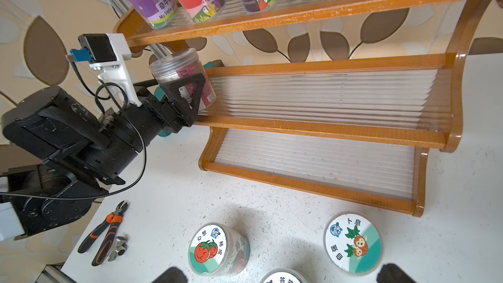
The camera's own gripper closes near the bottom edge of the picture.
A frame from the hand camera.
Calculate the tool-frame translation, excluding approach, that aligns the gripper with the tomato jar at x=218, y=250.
left 10.3 cm, then down 18.5 cm
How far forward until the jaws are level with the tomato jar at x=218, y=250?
18.1 cm
